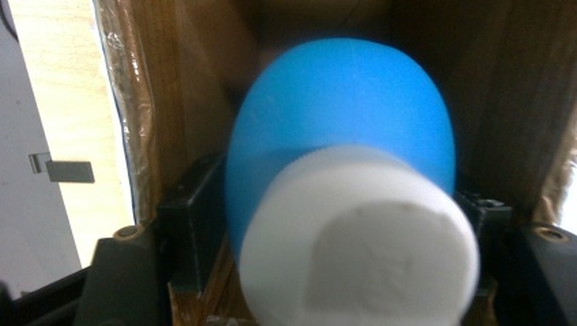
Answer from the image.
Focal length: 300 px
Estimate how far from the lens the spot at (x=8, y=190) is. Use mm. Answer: 1052
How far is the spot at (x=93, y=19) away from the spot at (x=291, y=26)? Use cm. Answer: 16.2
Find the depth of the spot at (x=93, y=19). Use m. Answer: 0.233
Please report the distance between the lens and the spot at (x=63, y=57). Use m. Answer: 0.246
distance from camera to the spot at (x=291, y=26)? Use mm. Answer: 204
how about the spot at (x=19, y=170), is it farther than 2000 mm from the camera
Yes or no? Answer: no
